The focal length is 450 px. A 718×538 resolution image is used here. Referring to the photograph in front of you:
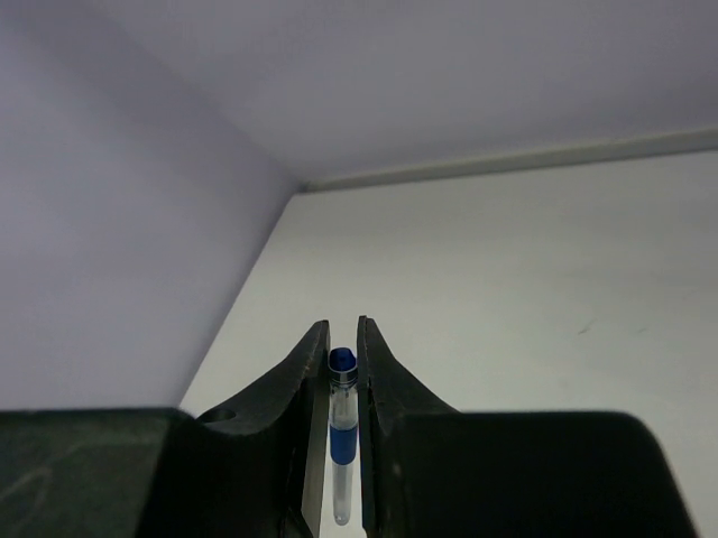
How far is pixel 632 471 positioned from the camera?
31mm

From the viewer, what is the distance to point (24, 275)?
658 millimetres

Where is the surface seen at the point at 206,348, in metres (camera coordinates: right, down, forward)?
(-0.294, 0.145, 0.843)

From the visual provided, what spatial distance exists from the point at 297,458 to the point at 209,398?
2.450 ft

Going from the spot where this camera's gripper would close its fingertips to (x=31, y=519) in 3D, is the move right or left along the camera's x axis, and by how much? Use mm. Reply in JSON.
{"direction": "left", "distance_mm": 17}

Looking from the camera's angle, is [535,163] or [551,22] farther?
[535,163]

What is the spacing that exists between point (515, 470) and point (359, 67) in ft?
2.080

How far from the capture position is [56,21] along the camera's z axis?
64.9 centimetres

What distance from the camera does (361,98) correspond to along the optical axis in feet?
2.127

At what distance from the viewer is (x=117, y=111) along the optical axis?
0.709 meters

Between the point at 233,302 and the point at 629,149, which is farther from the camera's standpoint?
the point at 233,302

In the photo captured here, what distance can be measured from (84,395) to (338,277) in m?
0.467

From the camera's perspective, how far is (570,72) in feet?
1.477

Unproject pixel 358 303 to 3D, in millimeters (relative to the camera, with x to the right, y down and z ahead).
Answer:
(-4, 43, 616)

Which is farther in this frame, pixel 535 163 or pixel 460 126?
pixel 460 126

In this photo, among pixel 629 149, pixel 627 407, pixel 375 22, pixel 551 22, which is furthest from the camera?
pixel 375 22

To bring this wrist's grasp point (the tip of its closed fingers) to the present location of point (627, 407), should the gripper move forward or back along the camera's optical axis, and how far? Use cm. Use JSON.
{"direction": "forward", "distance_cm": 18.6}

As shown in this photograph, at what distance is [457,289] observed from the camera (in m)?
0.508

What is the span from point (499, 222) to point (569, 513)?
51.4 cm

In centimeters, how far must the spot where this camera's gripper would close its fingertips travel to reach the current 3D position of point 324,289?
53.8

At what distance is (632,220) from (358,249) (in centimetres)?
37.4

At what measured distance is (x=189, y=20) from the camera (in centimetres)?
67.0

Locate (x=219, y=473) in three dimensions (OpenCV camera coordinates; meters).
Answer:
(-0.015, 0.021, 0.046)

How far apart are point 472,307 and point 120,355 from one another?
0.607 metres

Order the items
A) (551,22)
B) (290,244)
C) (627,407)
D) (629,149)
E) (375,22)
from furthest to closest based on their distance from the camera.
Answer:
(290,244) → (375,22) → (629,149) → (551,22) → (627,407)

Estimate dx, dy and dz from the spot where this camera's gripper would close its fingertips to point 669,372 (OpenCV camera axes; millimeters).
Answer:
(236, 56, 180)

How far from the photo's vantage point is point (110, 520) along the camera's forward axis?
0.029m
